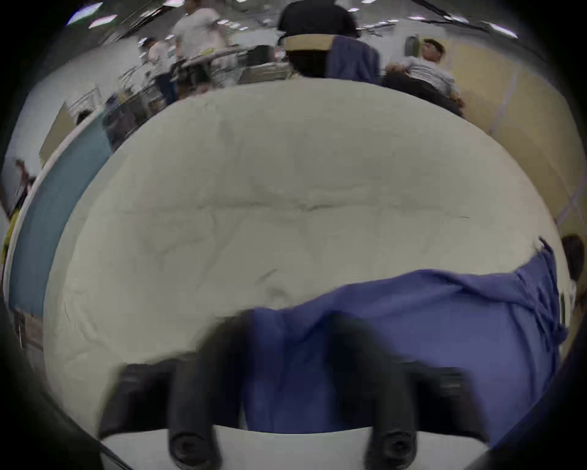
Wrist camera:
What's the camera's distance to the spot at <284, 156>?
Roughly 18.2 cm
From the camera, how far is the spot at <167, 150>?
Roughly 23.1 cm
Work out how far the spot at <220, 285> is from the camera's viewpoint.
Roughly 11.3 cm
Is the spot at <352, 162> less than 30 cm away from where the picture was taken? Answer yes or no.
Yes
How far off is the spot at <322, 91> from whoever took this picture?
Roughly 34.8 cm
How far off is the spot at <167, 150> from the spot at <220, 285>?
Roughly 27.9 cm
